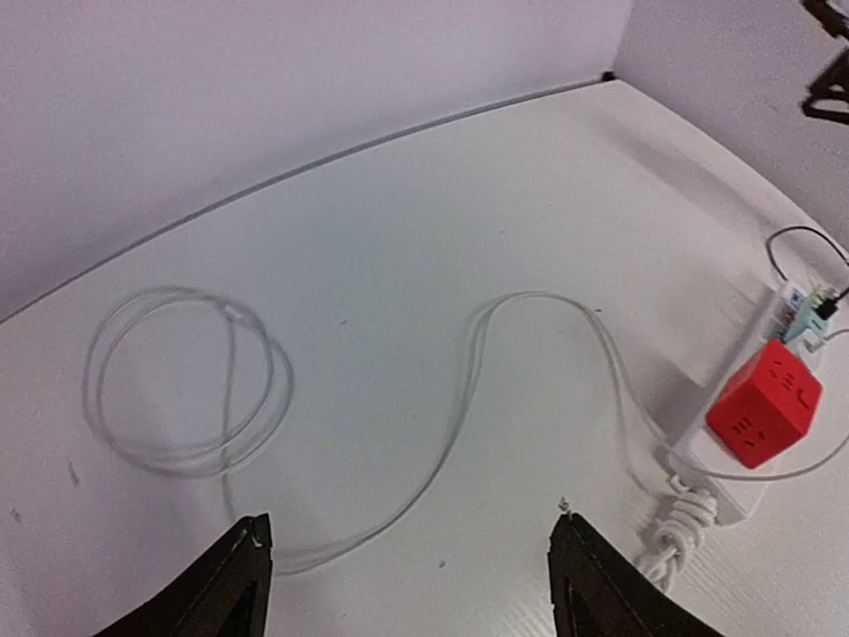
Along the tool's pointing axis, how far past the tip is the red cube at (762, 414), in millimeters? approximately 118 mm
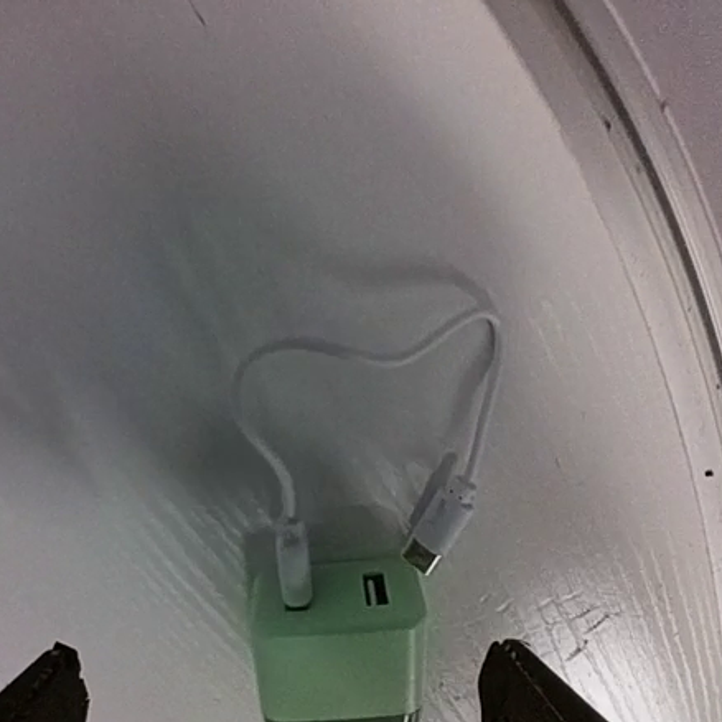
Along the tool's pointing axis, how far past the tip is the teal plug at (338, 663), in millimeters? approximately 23 mm
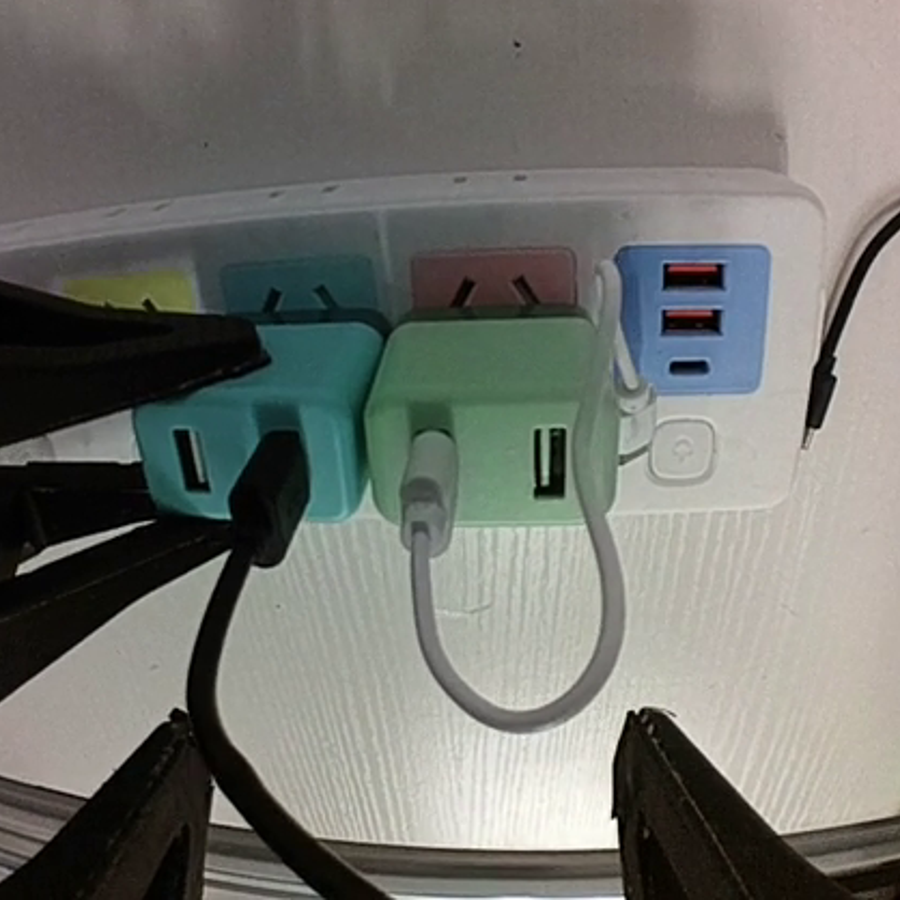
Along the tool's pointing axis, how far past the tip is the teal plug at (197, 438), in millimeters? approximately 51 mm
